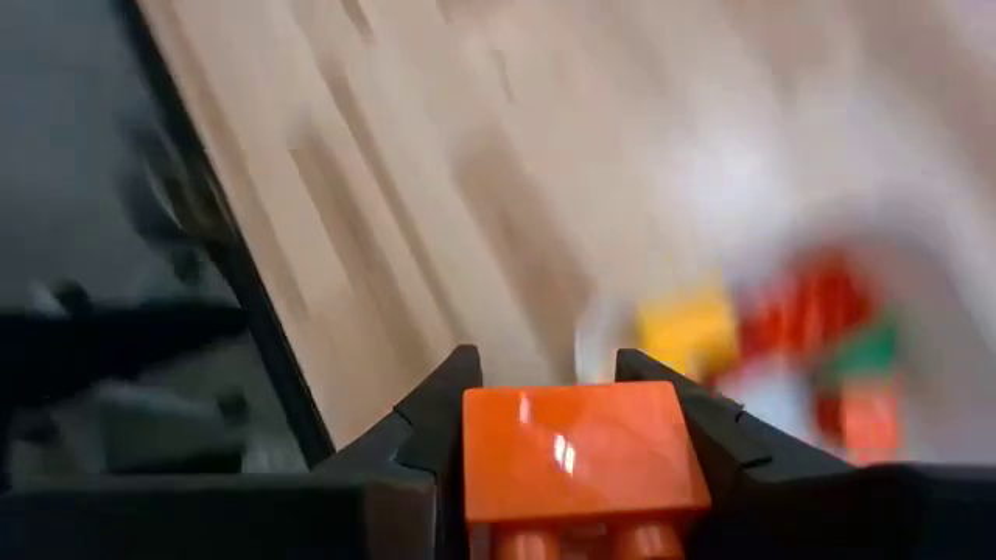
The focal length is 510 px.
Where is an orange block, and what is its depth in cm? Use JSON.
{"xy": [585, 483], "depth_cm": 6.7}
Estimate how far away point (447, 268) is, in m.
0.306
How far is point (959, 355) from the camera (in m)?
0.240
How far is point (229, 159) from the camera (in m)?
0.350
